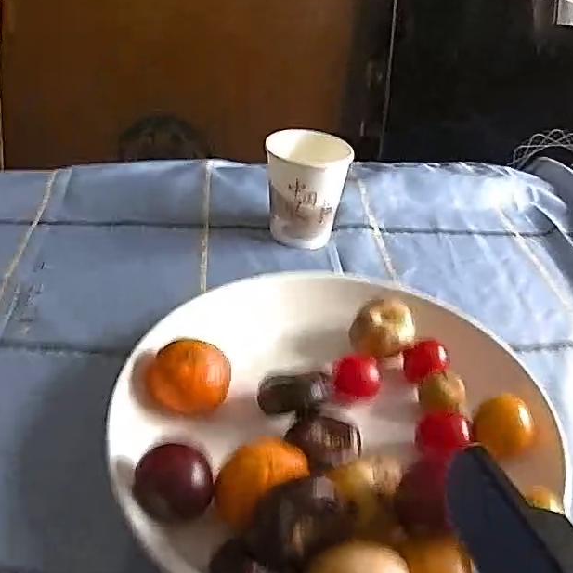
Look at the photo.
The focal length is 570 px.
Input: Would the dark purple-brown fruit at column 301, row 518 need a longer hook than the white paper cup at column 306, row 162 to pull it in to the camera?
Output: no
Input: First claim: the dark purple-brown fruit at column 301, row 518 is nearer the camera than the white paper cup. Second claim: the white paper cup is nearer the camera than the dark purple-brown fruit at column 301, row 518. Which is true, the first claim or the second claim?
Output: the first claim
